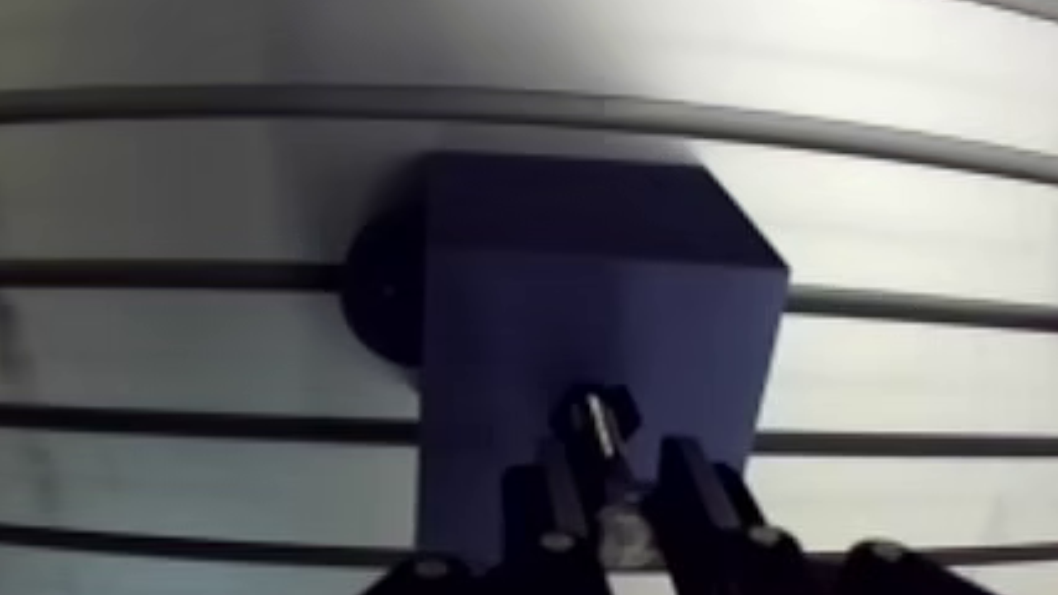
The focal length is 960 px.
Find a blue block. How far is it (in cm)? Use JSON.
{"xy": [583, 306], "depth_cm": 18.8}
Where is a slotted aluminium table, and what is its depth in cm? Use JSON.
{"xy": [100, 184], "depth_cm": 24.6}
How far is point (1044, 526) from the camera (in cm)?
31.2
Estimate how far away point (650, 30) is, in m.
0.226
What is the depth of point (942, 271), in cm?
26.0
